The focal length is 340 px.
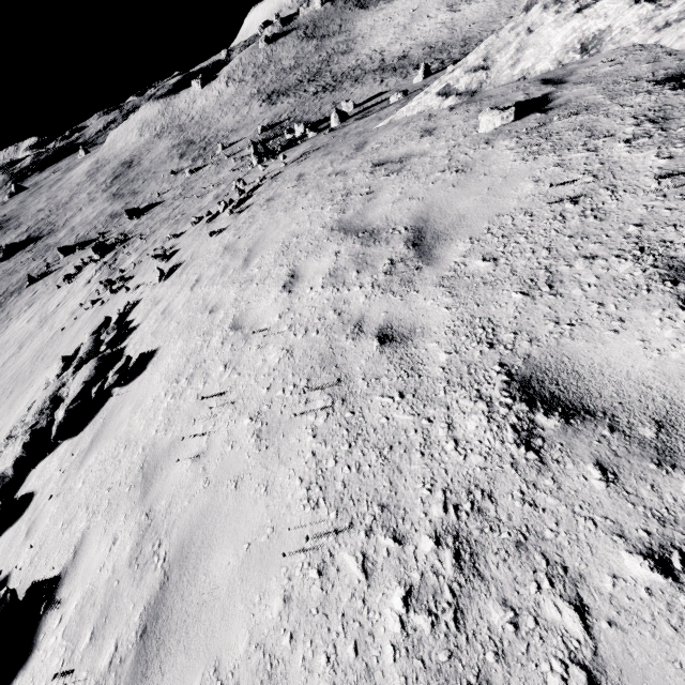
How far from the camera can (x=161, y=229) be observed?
25156mm

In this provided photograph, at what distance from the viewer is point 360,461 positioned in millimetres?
2377

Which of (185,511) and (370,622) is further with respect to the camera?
(185,511)

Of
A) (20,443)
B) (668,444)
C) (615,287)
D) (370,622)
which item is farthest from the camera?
(20,443)

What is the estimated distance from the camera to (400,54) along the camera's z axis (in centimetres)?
4941

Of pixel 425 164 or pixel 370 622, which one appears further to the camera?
pixel 425 164

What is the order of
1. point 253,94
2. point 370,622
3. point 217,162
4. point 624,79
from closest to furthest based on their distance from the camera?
point 370,622 < point 624,79 < point 217,162 < point 253,94

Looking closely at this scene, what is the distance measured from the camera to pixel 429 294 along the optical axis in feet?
10.3

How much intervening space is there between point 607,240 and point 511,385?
1396mm

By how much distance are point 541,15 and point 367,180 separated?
5.01 metres

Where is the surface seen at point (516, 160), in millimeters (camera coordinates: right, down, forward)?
(2005, -2104, 3949)

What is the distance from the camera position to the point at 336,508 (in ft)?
7.34

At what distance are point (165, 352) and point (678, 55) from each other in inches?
325

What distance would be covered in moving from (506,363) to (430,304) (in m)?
0.96

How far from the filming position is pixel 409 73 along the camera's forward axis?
38844mm

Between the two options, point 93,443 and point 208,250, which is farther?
point 208,250

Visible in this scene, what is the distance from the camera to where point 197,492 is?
10.3ft

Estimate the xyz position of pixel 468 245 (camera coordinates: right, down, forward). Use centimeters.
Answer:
(122, -94, 333)

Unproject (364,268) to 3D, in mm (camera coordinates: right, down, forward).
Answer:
(262, -887, 4082)

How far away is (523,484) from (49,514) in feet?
20.3

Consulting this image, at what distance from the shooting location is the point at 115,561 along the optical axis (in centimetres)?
323

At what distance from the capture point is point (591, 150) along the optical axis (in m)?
3.33

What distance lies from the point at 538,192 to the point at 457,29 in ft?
194
